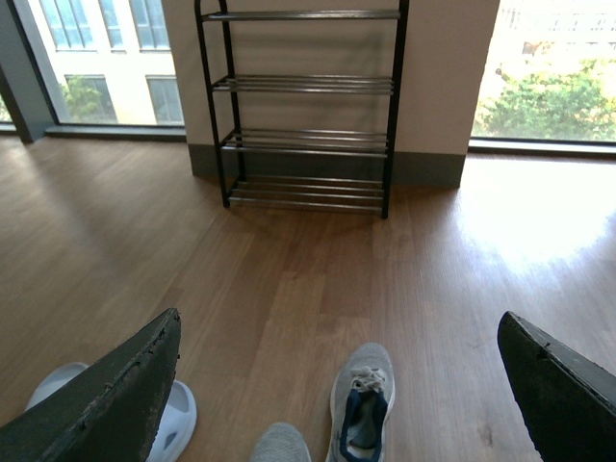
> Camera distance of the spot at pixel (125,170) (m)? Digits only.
1.463
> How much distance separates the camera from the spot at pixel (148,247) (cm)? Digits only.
102.8
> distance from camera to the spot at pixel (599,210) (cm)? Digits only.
119.7
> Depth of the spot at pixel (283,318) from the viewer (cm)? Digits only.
81.3
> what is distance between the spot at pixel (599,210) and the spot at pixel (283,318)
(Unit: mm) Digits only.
1074
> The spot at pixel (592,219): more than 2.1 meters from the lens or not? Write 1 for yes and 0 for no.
0
